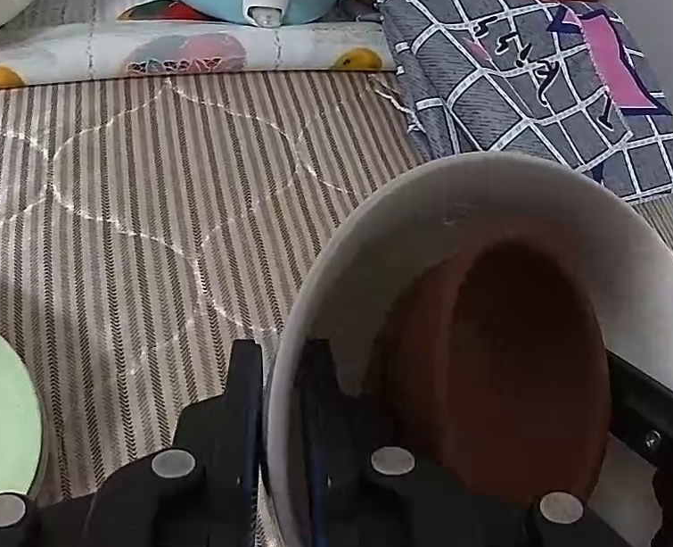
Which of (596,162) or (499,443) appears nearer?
(499,443)

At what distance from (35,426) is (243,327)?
11.5 centimetres

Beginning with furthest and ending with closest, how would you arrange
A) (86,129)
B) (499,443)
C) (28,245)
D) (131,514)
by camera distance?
(86,129) > (28,245) > (499,443) > (131,514)

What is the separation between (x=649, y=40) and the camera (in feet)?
1.752

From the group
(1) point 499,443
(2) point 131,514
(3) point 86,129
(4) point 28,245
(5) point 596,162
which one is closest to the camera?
(2) point 131,514

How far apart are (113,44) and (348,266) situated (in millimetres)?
273

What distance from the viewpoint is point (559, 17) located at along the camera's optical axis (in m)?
0.373

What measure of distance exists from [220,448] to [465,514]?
0.130 feet

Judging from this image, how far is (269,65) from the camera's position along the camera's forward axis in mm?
344

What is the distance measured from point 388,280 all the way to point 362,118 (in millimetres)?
256

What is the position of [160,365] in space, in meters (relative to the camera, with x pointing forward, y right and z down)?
(0.243, -0.081, 0.044)

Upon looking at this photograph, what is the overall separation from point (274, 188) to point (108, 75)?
129 mm

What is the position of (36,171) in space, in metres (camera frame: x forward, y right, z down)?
(0.269, -0.167, -0.054)

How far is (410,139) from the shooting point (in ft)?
1.195

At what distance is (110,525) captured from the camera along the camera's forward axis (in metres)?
0.064

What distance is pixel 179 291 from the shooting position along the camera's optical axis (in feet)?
0.863

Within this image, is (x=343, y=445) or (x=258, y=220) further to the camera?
(x=258, y=220)

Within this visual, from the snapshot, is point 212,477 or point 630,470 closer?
point 212,477

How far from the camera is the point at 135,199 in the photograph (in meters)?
0.281

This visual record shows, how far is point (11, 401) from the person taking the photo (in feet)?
0.605

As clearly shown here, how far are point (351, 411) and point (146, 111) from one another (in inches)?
10.93

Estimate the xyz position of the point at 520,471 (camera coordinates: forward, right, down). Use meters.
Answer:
(0.119, 0.044, 0.047)

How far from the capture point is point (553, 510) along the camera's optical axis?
0.237 ft
